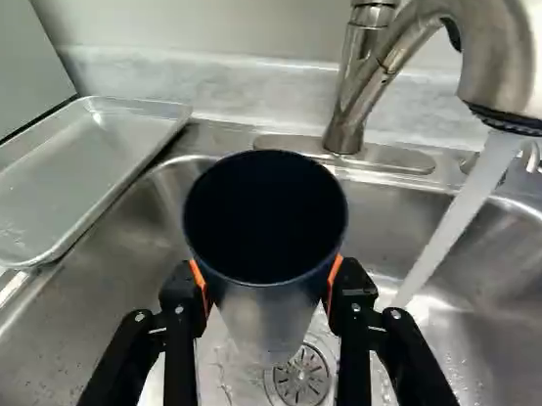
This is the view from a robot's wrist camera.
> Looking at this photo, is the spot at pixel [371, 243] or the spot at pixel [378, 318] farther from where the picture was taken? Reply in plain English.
When the spot at pixel [371, 243] and the spot at pixel [378, 318] are compared by camera distance, the farther is the spot at pixel [371, 243].
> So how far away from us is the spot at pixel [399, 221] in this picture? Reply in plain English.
The spot at pixel [399, 221] has a depth from the camera of 0.337 meters.
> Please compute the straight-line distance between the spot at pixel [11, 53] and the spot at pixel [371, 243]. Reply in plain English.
In the real scene, the spot at pixel [11, 53] and the spot at pixel [371, 243] are separated by 0.605 meters, point to point.
